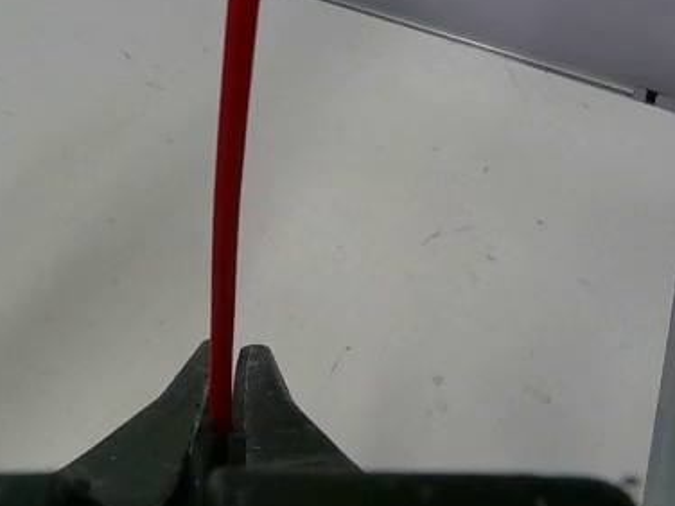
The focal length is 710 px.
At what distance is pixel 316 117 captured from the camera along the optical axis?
507 millimetres

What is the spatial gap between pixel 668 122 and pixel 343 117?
25.2 centimetres

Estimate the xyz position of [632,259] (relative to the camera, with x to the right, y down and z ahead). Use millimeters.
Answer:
(180, 4, 453)

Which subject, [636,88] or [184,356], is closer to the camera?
[184,356]

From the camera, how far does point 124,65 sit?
0.52 metres

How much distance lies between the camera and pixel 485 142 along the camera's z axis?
1.687 ft

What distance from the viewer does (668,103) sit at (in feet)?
2.03

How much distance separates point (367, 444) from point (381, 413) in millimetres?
19

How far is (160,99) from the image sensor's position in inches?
19.48

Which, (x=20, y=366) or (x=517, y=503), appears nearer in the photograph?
(x=517, y=503)

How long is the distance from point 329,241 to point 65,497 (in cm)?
38.7

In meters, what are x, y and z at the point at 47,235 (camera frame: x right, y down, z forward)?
(-0.167, -0.010, 0.392)

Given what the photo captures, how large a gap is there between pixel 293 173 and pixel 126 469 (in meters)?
0.39

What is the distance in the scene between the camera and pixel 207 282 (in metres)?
0.39

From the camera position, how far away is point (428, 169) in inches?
19.04

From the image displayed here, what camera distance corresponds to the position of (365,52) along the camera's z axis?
0.57 meters

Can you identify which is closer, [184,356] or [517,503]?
[517,503]
